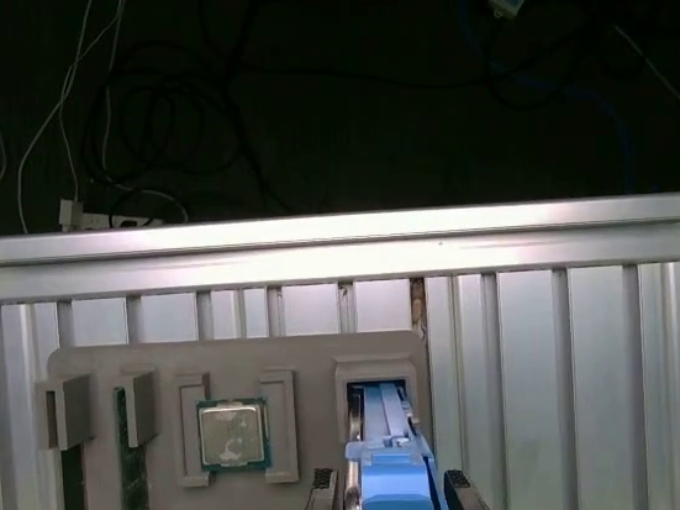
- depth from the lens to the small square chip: 10 inches.
